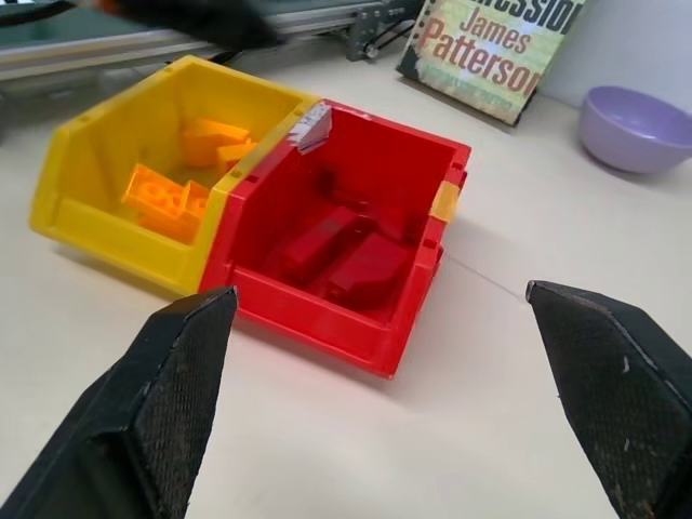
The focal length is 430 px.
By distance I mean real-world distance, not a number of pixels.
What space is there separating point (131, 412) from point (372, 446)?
0.19m

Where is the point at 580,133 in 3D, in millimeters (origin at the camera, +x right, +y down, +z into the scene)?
(288, -152, 505)

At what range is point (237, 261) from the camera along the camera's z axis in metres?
0.24

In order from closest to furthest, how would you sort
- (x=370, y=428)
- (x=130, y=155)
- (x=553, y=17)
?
(x=370, y=428) < (x=130, y=155) < (x=553, y=17)

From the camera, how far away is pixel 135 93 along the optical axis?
0.29m

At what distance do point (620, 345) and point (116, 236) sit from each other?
249 millimetres

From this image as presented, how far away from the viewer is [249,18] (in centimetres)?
17.6

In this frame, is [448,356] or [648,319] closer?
[648,319]

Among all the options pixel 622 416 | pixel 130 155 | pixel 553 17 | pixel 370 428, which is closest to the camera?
pixel 622 416

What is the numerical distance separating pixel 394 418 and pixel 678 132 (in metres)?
0.52

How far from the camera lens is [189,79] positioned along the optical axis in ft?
1.10

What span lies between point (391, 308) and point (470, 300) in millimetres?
73

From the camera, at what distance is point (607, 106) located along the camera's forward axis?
0.53m

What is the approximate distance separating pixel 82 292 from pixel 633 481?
28.1cm

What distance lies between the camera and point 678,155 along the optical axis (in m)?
0.45

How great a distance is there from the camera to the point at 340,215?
0.996ft

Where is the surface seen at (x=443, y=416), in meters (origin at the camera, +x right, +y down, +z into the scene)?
(0.060, 0.091, 0.245)

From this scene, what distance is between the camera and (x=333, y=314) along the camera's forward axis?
0.754 ft

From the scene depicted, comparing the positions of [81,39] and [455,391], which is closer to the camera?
[455,391]

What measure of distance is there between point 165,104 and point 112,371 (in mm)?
303

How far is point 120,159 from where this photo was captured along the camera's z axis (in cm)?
28.7

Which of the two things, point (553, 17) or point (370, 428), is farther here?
point (553, 17)

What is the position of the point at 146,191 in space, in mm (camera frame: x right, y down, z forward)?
(-120, -42, 263)
